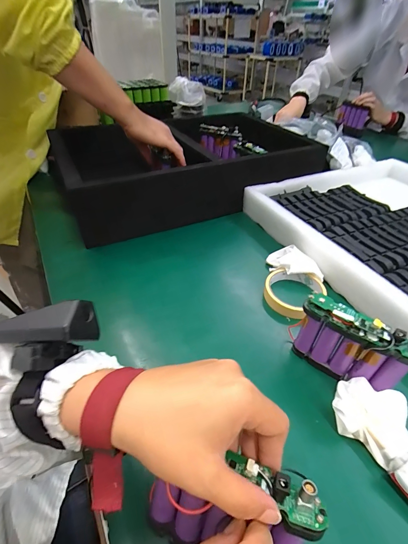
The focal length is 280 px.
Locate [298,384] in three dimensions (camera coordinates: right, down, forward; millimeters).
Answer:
(115, 136, 343)

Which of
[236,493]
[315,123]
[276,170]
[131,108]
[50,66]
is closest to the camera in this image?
[236,493]

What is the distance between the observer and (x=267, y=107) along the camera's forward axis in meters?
0.978

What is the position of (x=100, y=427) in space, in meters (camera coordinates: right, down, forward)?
(-0.060, 0.090, 0.164)

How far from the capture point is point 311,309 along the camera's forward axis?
30.7cm

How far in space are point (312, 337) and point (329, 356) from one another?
2.9cm

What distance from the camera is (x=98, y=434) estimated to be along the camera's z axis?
165 mm

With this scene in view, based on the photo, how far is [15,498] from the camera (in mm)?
381

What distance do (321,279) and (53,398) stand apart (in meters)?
0.388

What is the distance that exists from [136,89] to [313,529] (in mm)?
1205

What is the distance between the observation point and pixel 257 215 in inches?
22.91

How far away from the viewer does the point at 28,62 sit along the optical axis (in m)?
0.432

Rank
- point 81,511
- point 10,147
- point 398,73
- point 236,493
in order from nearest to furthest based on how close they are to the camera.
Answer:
point 236,493
point 81,511
point 10,147
point 398,73

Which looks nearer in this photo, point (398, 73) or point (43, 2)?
point (43, 2)

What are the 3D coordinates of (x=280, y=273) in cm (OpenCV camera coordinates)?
(12.2, 0.2, 45.1)

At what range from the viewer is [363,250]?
0.450 metres

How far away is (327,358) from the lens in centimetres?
32.9

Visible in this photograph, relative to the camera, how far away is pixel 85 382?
18.3 centimetres

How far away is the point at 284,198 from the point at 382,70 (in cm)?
91.1

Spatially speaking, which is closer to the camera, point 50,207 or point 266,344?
point 266,344

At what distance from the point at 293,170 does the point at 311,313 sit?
40.5 centimetres

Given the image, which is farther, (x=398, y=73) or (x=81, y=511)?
(x=398, y=73)

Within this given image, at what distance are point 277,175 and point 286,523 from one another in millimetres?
574
